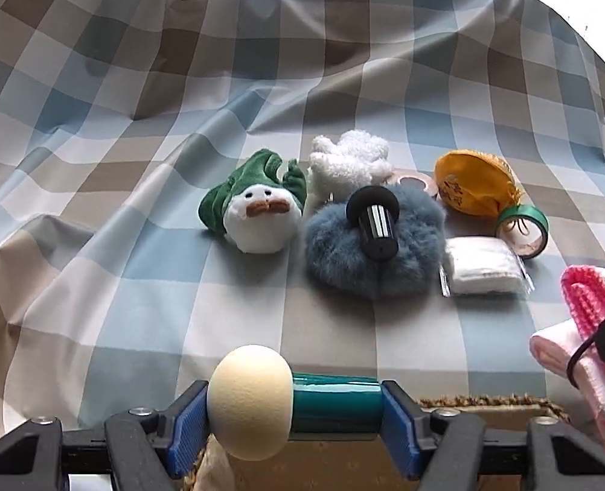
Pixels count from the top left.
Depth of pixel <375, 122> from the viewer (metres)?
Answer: Around 0.528 metres
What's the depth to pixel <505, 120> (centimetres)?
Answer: Around 54.7 centimetres
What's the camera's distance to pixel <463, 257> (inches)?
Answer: Around 12.6 inches
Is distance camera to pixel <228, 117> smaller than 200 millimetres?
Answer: No
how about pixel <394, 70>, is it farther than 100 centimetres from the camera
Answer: No
